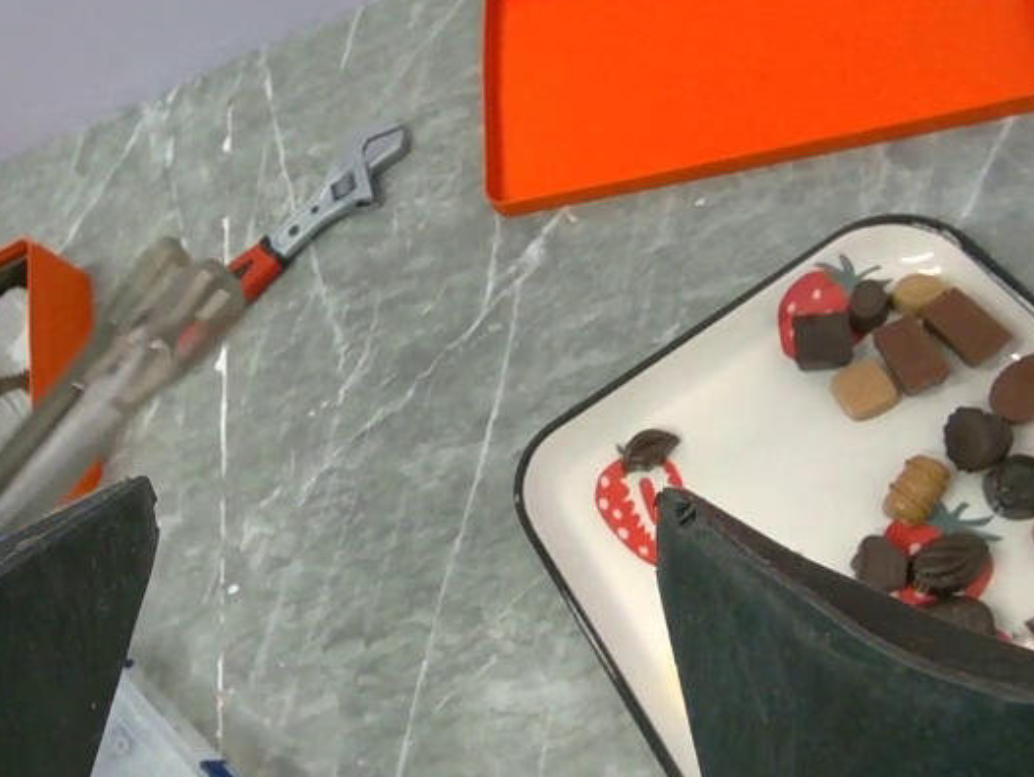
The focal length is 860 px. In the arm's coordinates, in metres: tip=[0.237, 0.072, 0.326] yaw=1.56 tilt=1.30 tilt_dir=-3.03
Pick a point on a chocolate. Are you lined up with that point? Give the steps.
Chocolate: pixel (979, 437)
Going straight down, the gripper lands at: (685, 665)
Error right in the picture: about 0.143 m
Error up in the picture: about 0.091 m
Picture right, in the arm's axes = (cos(yaw), sin(yaw)) = (cos(1.56), sin(1.56)) = (0.011, 1.000)
Picture up, in the arm's axes = (-sin(yaw), cos(yaw)) = (-1.000, 0.011)
Move = error right * picture right + error up * picture up = 0.143 * (0.011, 1.000) + 0.091 * (-1.000, 0.011) = (-0.089, 0.144) m
New position = tip + move = (0.237, 0.072) + (-0.089, 0.144) = (0.148, 0.216) m
Distance to move = sqrt((-0.089)^2 + 0.144^2) = 0.169 m
Lined up (within 0.02 m)? 0.169 >= 0.02, so no
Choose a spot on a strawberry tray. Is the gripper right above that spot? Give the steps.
Strawberry tray: pixel (793, 467)
Going straight down, the gripper lands at: (685, 665)
Error right in the picture: about 0.064 m
Error up in the picture: about 0.093 m
Picture right, in the arm's axes = (cos(yaw), sin(yaw)) = (cos(1.56), sin(1.56)) = (0.011, 1.000)
Picture up, in the arm's axes = (-sin(yaw), cos(yaw)) = (-1.000, 0.011)
Move = error right * picture right + error up * picture up = 0.064 * (0.011, 1.000) + 0.093 * (-1.000, 0.011) = (-0.092, 0.065) m
New position = tip + move = (0.237, 0.072) + (-0.092, 0.065) = (0.145, 0.137) m
Distance to move = sqrt((-0.092)^2 + 0.065^2) = 0.113 m
Lined up (within 0.02 m)? 0.113 >= 0.02, so no
